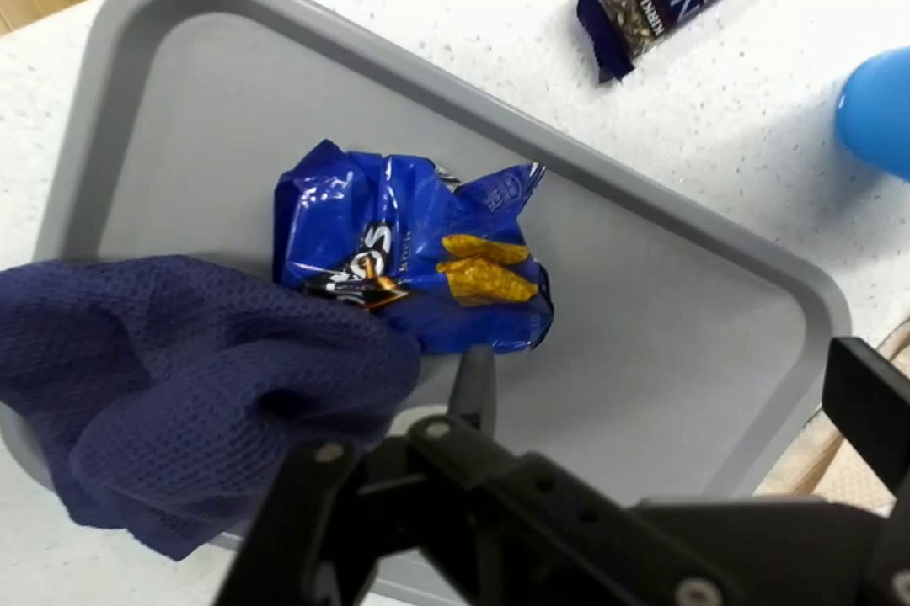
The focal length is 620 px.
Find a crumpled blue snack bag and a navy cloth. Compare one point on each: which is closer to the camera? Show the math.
Crumpled blue snack bag: pixel (378, 236), depth ~ 26.9 cm
Navy cloth: pixel (195, 378), depth ~ 23.6 cm
Compare the depths: 23.6 < 26.9
Answer: navy cloth
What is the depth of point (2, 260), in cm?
31.1
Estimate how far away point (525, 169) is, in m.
0.28
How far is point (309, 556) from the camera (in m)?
0.09
